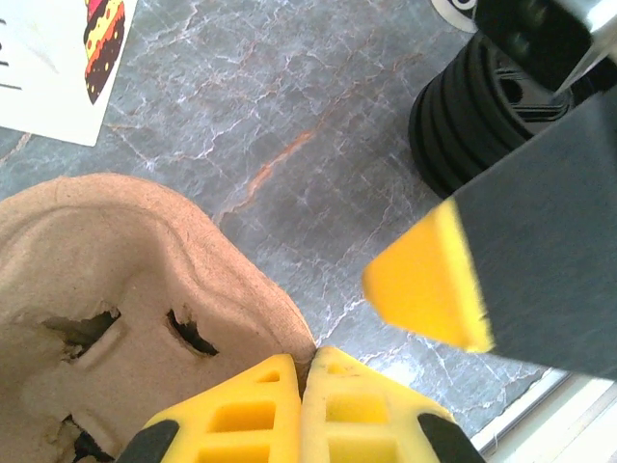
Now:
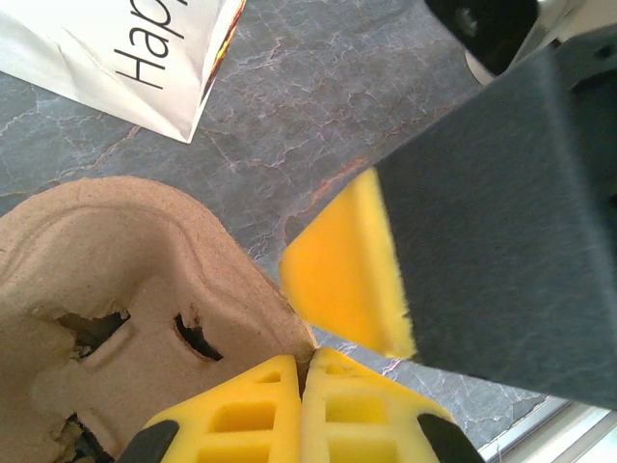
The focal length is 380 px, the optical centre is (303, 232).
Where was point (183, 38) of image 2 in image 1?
[4, 22]
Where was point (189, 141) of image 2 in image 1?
[93, 143]
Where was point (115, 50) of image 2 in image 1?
out of view
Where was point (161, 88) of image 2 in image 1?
[20, 88]
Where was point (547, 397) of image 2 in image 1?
[545, 373]
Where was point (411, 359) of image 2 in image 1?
moved
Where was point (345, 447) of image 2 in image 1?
on the gripper
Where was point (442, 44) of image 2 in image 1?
out of view
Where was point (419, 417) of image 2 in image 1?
on the gripper
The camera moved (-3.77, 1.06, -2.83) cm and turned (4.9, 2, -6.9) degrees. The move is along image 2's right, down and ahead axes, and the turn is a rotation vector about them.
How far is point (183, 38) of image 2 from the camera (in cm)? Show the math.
Match in image 1: (4, 22)
Lens distortion: small
Without the rotation = (4, 22) rotated by (-4.9, -2, 6.9) degrees = (22, 24)
Parallax in x = 22 - 183 = -161 px
Pixels from centre = 22 - 303 = -281 px
Depth = (focal length · move right - pixels from centre · move ahead) / parallax = (380 · (-3.77) - (-281) · (-2.83)) / (-161) = (-1432.6 - 795.23) / (-161) = -2227.83 / (-161) = 13.8 cm
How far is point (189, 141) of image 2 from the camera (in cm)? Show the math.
Match in image 1: (93, 143)
Lens distortion: small
Without the rotation = (93, 143) rotated by (-4.9, -2, 6.9) degrees = (90, 150)
Parallax in x = 90 - 189 = -99 px
Pixels from centre = 90 - 303 = -213 px
Depth = (focal length · move right - pixels from centre · move ahead) / parallax = (380 · (-3.77) - (-213) · (-2.83)) / (-99) = (-1432.6 - 602.79) / (-99) = -2035.39 / (-99) = 20.6 cm
